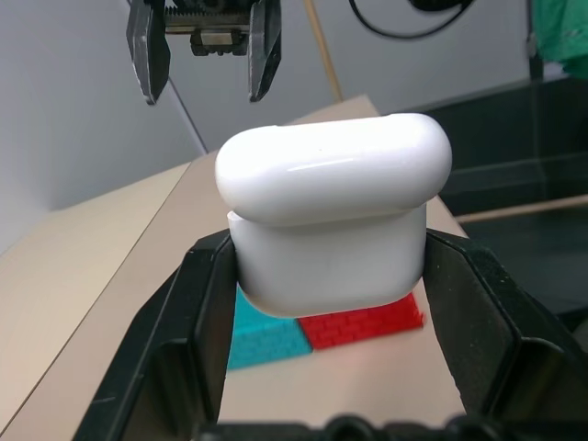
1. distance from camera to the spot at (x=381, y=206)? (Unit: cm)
7.4
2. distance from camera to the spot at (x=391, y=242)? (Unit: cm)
8.6
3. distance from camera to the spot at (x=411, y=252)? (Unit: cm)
8.7
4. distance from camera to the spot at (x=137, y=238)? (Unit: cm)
50.7
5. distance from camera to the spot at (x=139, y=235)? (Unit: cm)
51.1
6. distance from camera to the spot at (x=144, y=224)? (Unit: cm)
54.4
